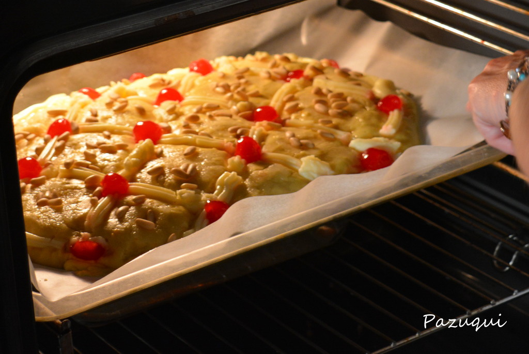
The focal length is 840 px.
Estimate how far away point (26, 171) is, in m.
0.60
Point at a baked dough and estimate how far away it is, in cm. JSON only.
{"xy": [191, 150], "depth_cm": 62.3}
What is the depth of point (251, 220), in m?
0.55
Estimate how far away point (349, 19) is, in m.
0.81
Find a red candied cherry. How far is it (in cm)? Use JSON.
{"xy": [87, 250], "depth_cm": 55.3}
